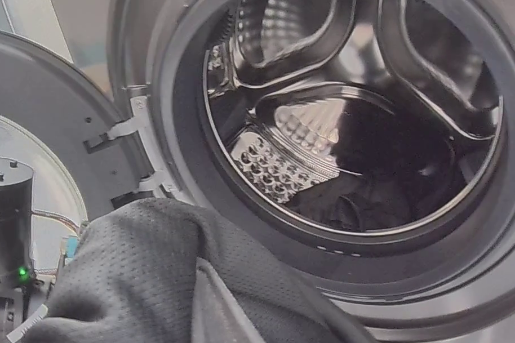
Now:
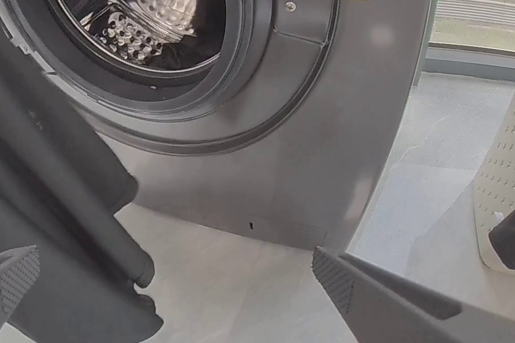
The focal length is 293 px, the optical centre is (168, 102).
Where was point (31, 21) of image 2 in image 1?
[188, 160]
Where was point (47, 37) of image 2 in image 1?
[204, 180]
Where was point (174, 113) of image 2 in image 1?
[367, 297]
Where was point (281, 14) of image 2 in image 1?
out of view
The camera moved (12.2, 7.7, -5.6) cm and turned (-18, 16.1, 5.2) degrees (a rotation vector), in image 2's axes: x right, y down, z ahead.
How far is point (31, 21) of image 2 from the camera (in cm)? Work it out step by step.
Match in image 1: (188, 160)
Lens distortion: too large to triangulate
Depth by eye: about 37.7 cm
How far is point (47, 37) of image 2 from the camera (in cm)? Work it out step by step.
Match in image 1: (204, 180)
Lens distortion: too large to triangulate
Depth by eye: about 39.8 cm
